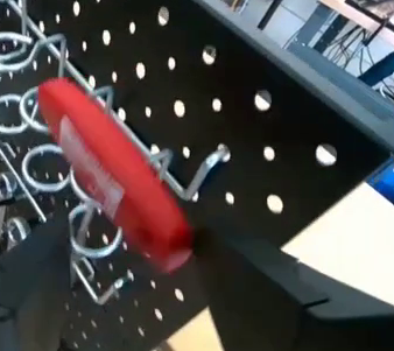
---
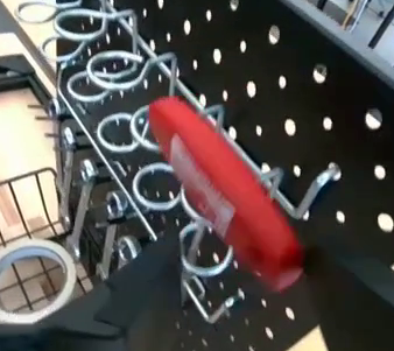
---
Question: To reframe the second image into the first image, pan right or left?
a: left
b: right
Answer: b: right

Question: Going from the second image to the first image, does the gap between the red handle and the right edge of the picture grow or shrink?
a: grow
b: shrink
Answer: a: grow

